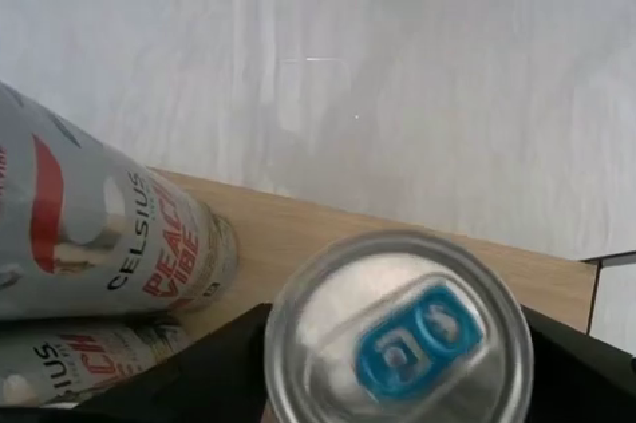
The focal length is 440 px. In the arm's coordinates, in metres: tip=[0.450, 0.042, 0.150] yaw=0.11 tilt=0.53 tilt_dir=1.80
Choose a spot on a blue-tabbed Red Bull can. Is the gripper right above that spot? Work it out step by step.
Blue-tabbed Red Bull can: at (398, 355)
Where the gripper would land: (382, 321)
Gap right in the picture: about 0.002 m
Gap up in the picture: about -0.006 m
Picture right, in the arm's axes = (cos(yaw), sin(yaw)) = (cos(0.11), sin(0.11)) = (0.994, 0.110)
Picture up, in the arm's axes = (-sin(yaw), cos(yaw)) = (-0.110, 0.994)
Move = gap right * picture right + gap up * picture up = 0.002 * (0.994, 0.110) + (-0.006) * (-0.110, 0.994) = (0.003, -0.006) m
Target = tip + move = (0.450, 0.042) + (0.003, -0.006) = (0.453, 0.036) m
Distance to move = sqrt(0.003^2 + (-0.006)^2) = 0.007 m
Lined up (within 0.02 m)? 0.007 < 0.02, so yes
